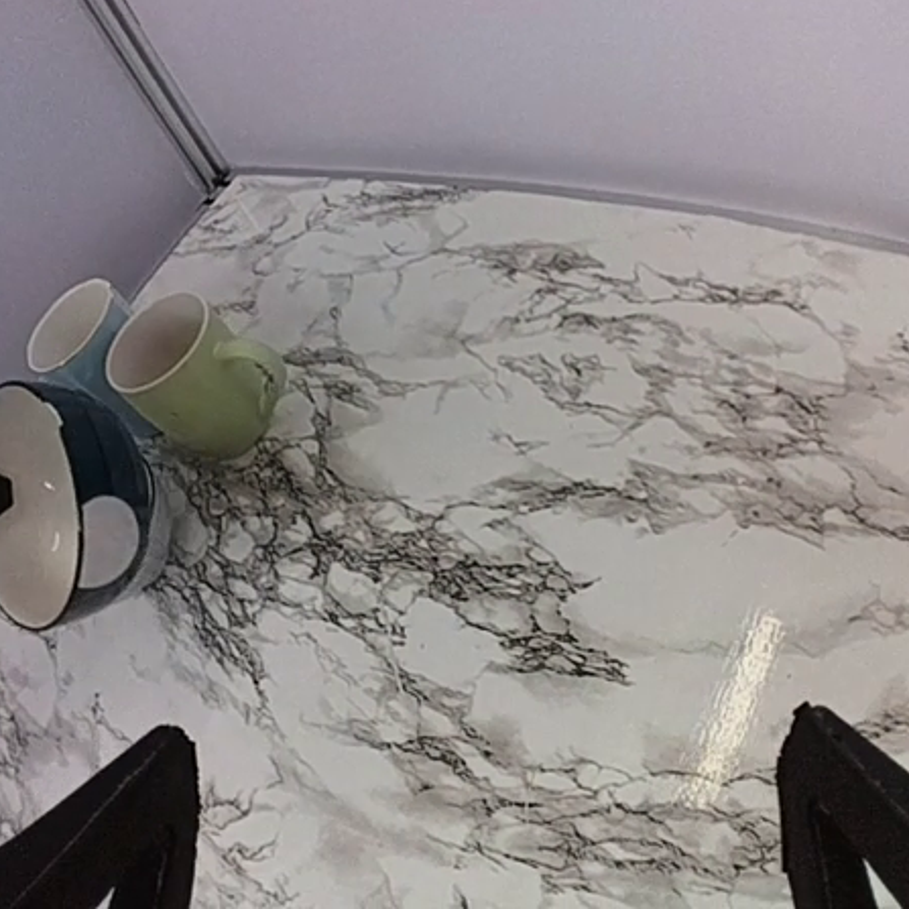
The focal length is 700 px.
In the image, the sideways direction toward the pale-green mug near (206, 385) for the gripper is left.
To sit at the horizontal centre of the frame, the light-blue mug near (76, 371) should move right.
